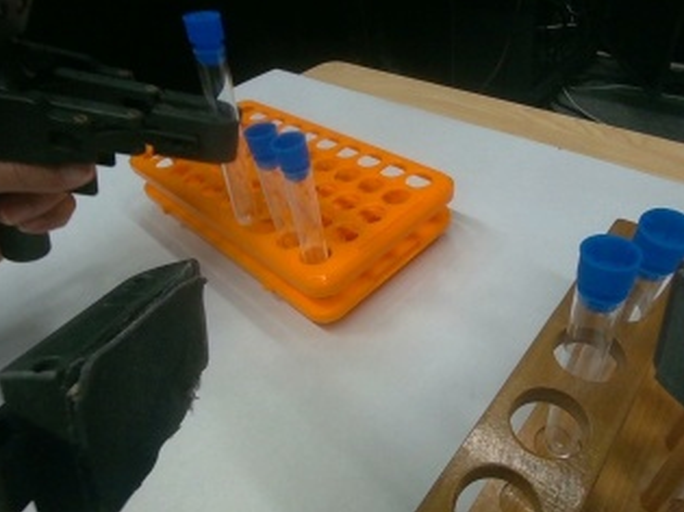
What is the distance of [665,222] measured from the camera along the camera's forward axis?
132 millimetres

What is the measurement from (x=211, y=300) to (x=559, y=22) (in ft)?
5.65

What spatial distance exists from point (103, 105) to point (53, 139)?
0.03 m

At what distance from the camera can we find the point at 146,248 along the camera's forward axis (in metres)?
0.38

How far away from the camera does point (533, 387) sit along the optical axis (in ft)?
0.47

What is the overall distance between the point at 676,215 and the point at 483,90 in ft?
5.02

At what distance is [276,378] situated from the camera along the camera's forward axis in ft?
0.88

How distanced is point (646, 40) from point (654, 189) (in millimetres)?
1492

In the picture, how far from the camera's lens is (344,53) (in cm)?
160.1

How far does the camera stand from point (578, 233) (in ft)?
1.02

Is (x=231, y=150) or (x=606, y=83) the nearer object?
(x=231, y=150)

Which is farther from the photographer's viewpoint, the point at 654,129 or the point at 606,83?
the point at 606,83

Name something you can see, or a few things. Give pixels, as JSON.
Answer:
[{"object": "wooden rack", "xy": [574, 426]}]

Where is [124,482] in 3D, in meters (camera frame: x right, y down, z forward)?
(-0.031, 0.032, 0.069)

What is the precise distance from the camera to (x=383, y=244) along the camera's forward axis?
271mm

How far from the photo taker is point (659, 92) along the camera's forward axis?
4.557ft

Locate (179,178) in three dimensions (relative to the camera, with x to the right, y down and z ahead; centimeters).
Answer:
(-11.7, -5.6, 35.3)

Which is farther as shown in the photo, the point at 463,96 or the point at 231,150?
the point at 463,96
